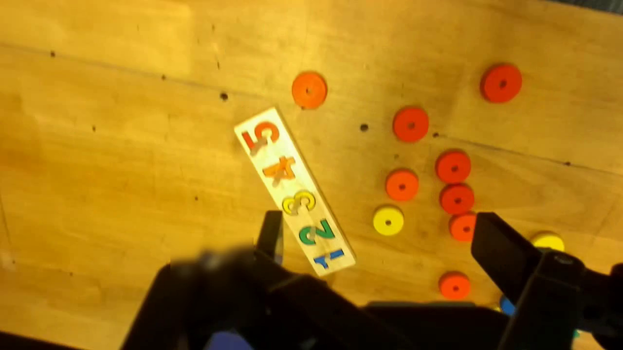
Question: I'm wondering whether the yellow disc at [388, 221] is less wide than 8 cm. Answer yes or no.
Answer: yes

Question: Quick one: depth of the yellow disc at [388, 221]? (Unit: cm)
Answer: around 42.9 cm

